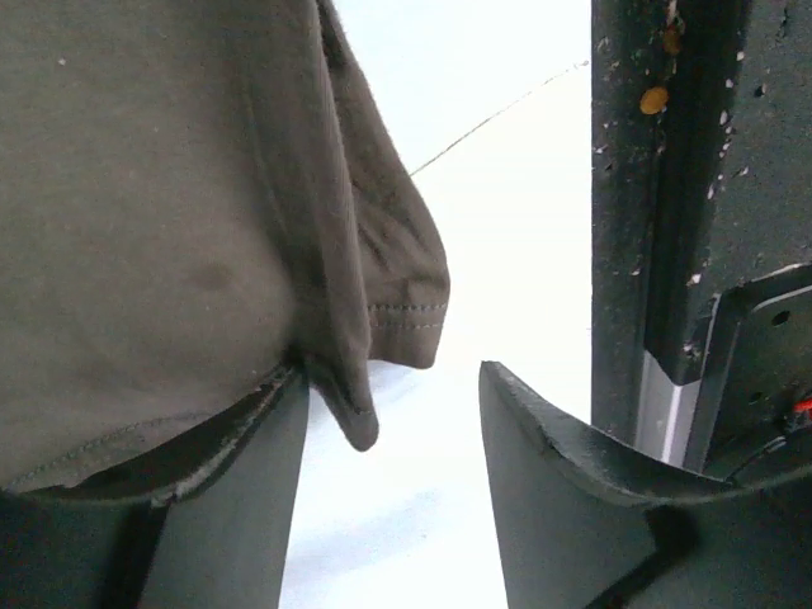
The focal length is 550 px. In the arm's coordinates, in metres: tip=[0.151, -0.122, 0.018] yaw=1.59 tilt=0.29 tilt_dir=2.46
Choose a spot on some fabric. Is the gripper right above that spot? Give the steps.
Fabric: pixel (145, 229)
Where the gripper would land: (391, 374)
Error right in the picture ≈ -0.051 m
Error up in the picture ≈ 0.050 m
Picture right, in the arm's axes = (cos(yaw), sin(yaw)) = (cos(1.59), sin(1.59)) = (-0.019, 1.000)
Picture up, in the arm's axes = (-sin(yaw), cos(yaw)) = (-1.000, -0.019)
Move = error right × picture right + error up × picture up = -0.051 × (-0.019, 1.000) + 0.050 × (-1.000, -0.019) = (-0.049, -0.052) m
New position = tip + move = (0.151, -0.122) + (-0.049, -0.052) = (0.102, -0.174) m
Distance to move = √((-0.049)² + (-0.052)²) = 0.071 m
Lined up (within 0.02 m)? 0.071 ≥ 0.02, so no
